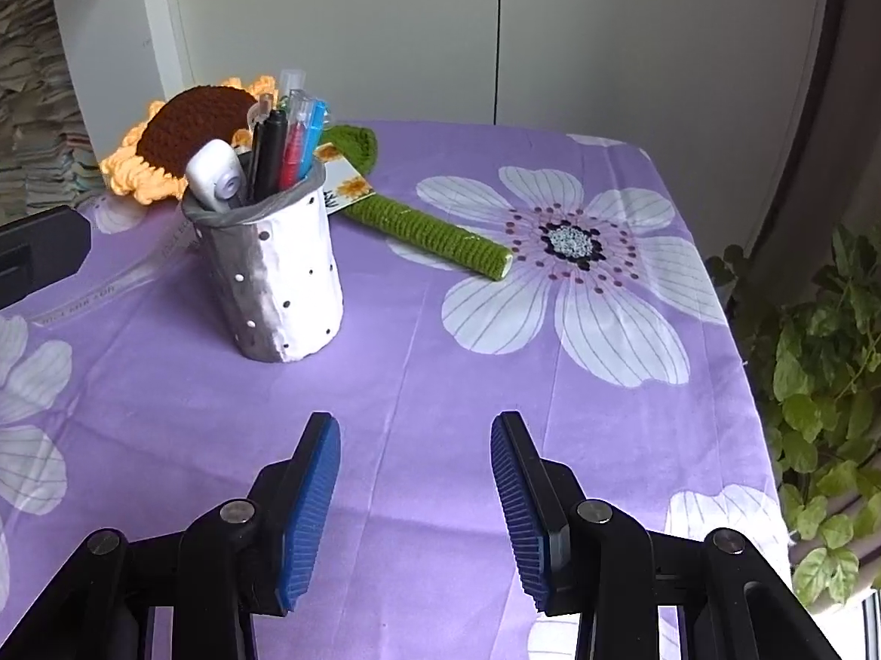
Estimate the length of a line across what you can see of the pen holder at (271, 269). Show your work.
Real size ≈ 6.3 cm
Opposite edges: (211, 283), (332, 253)
Apparent size = √((332 - 211)² + (283 - 253)²) = 125 px
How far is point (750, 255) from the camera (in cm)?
75.1
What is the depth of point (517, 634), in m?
0.15
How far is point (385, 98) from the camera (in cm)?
68.1
